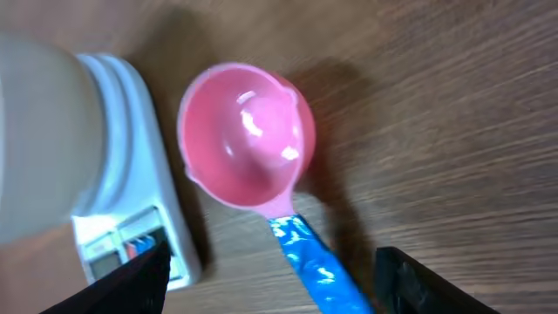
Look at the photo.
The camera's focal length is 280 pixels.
Report fingertip-to-blue handle near (x=314, y=269) range. Answer in a sentence.
The distance separating the blue handle near (x=314, y=269) from the fingertips is 48mm.

